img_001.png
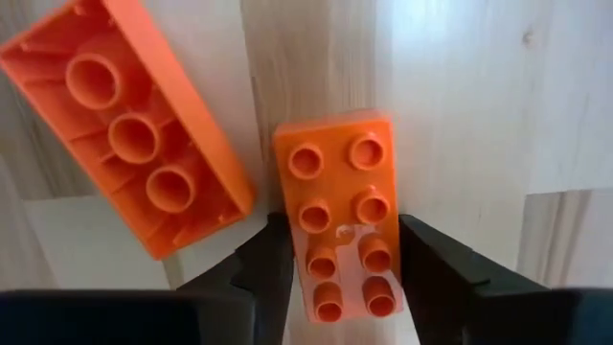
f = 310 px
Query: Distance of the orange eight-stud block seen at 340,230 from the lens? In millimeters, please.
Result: about 87 mm
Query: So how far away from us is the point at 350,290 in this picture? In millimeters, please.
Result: about 93 mm
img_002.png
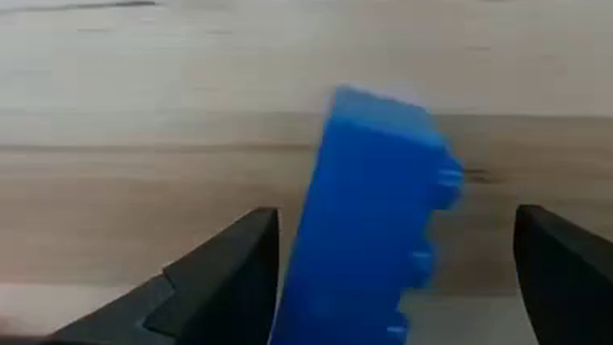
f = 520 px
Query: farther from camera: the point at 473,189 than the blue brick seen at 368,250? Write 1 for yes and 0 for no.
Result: 1
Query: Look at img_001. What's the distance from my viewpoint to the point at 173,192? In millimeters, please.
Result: about 83 mm
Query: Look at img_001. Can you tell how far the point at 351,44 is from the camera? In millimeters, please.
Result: about 91 mm
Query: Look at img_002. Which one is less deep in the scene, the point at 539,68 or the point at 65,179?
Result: the point at 539,68
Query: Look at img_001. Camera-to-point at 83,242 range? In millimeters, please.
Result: about 111 mm
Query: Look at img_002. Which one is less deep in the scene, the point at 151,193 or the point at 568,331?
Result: the point at 568,331
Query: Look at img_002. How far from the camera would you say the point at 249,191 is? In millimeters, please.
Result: about 121 mm
